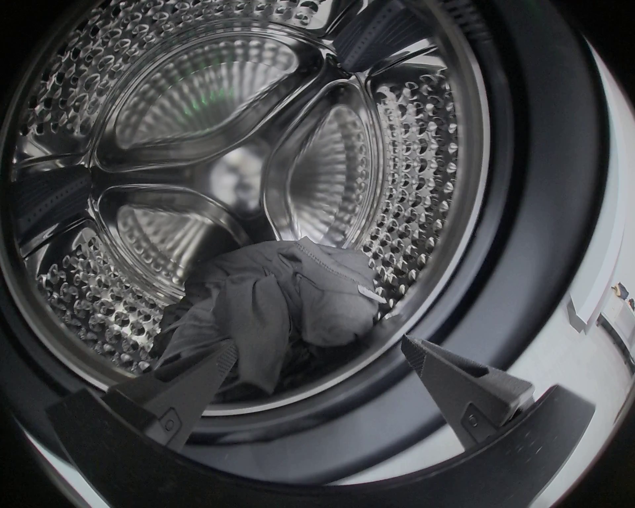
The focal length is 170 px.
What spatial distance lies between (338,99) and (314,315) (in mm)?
312

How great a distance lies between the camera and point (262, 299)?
0.443 ft

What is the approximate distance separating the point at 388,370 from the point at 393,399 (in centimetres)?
2.3

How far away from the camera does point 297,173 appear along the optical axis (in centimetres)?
24.8

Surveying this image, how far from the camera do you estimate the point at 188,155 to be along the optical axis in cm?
17.1

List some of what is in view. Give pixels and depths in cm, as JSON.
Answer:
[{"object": "clothes", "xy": [285, 303], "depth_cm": 14.6}]

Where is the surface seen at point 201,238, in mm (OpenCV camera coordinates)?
(-181, -24, 241)

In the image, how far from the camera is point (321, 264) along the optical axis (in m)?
0.162

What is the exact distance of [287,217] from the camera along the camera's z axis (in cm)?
26.5

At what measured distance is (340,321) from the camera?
0.498 feet

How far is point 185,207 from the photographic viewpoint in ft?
0.671

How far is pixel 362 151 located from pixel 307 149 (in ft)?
0.372

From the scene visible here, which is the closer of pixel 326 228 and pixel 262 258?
pixel 262 258

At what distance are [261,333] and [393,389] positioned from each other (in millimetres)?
110

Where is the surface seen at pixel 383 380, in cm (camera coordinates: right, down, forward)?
(5.1, 9.7, 10.8)

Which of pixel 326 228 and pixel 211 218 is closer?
pixel 211 218

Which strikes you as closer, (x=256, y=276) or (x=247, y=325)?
(x=247, y=325)

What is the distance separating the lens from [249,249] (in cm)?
19.1
